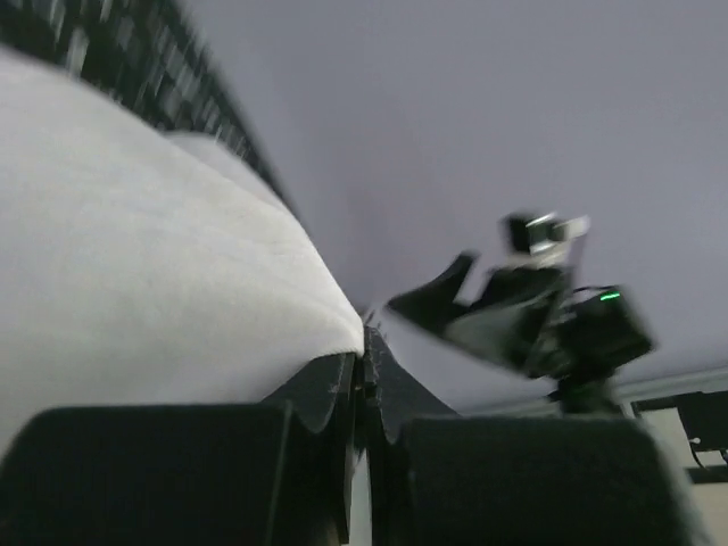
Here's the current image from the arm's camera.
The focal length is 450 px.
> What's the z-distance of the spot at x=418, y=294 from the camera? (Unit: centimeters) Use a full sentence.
The distance between the lens and the spot at x=418, y=294 is 42.5 centimeters.
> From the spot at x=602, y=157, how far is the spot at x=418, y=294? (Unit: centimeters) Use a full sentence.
The spot at x=602, y=157 and the spot at x=418, y=294 are 46.9 centimeters apart.
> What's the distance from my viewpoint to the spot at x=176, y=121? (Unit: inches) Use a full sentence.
Seen from the camera, the spot at x=176, y=121 lies at a depth of 25.4 inches.
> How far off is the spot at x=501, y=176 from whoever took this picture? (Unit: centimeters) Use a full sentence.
The estimated depth of the spot at x=501, y=176 from the camera is 74.6 centimeters.
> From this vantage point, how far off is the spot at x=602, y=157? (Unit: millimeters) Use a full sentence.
In camera coordinates, the spot at x=602, y=157 has a depth of 695 millimeters.
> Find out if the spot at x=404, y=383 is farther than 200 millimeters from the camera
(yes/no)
No.
